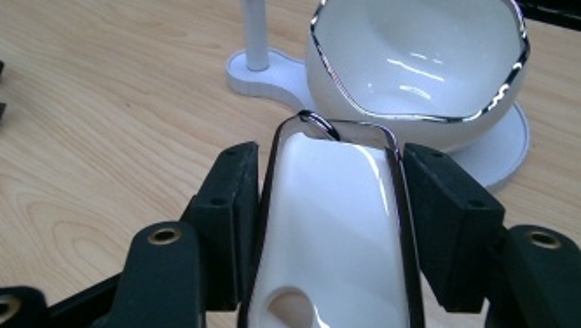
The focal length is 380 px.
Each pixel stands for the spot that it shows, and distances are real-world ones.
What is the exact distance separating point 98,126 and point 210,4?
227 millimetres

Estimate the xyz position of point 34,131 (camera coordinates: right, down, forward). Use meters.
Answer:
(-0.212, -0.027, 0.316)

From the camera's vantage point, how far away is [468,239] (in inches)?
2.69

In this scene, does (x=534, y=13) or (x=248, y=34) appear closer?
(x=248, y=34)

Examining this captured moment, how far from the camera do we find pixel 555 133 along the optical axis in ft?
0.967

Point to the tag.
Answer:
(332, 239)

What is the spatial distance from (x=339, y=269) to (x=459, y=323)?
160mm

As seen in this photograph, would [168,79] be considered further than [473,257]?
Yes

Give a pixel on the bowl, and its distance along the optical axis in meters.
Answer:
[419,47], 0.285 meters

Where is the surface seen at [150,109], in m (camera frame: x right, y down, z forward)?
(-0.120, -0.048, 0.330)

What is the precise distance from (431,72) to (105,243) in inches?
10.00

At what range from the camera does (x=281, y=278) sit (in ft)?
0.253

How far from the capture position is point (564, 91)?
33.0 cm

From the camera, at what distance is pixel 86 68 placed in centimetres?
37.7

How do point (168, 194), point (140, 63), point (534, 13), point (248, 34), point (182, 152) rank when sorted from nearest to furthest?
point (168, 194), point (182, 152), point (248, 34), point (140, 63), point (534, 13)

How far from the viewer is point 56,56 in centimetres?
39.3

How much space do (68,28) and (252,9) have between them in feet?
0.851

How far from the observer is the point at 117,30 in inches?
16.79

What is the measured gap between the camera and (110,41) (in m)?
0.411
